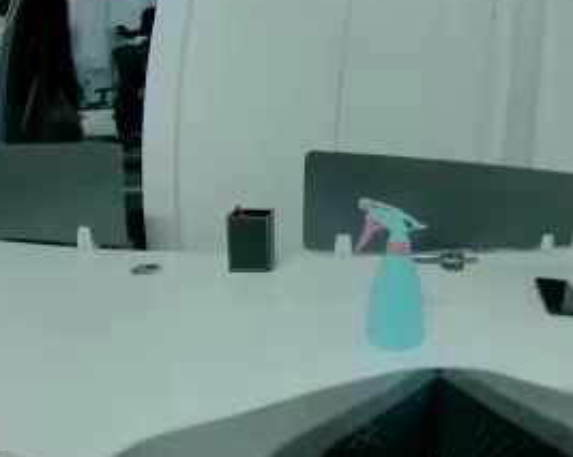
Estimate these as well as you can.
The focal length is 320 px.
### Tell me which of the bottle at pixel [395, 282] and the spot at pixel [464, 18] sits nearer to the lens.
the bottle at pixel [395, 282]

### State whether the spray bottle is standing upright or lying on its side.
The spray bottle is standing upright.

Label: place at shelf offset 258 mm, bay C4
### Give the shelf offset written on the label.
The shelf offset is 258 mm.

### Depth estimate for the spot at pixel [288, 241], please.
102.3 centimetres

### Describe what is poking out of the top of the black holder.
A small red-tipped object is poking out of the black holder.

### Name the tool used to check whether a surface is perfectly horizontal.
A spirit level is used to check whether a surface is horizontal.

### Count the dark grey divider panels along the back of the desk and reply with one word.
Two

